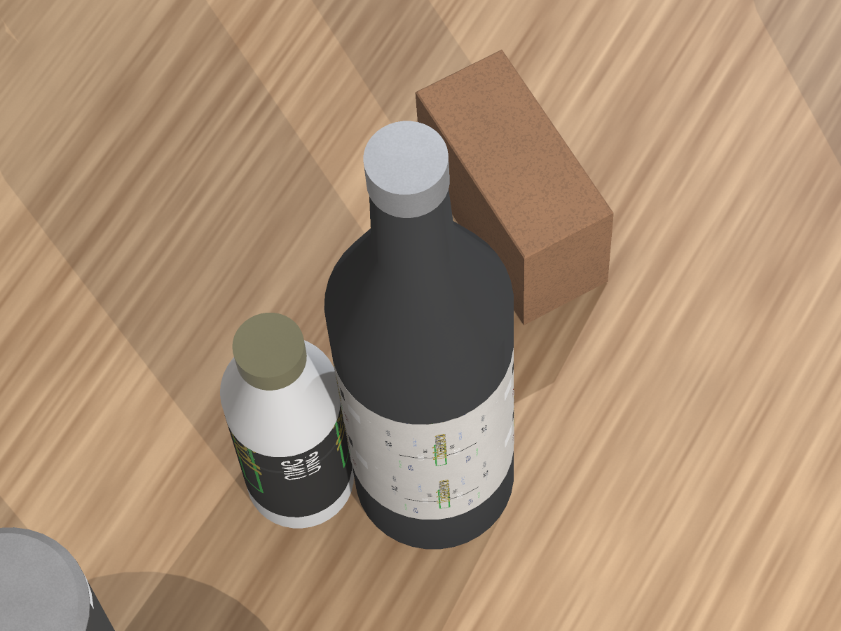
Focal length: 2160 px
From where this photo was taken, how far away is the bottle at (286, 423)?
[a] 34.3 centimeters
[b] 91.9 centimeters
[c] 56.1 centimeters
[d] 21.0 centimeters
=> b
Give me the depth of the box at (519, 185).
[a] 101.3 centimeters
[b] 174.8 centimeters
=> a
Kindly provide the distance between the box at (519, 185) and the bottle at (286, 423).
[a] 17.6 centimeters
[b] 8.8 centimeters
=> a
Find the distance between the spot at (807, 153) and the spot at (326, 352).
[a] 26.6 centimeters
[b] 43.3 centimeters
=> a
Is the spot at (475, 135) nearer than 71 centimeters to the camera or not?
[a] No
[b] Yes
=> a
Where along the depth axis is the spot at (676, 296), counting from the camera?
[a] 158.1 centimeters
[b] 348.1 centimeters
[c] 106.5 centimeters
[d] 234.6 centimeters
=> c
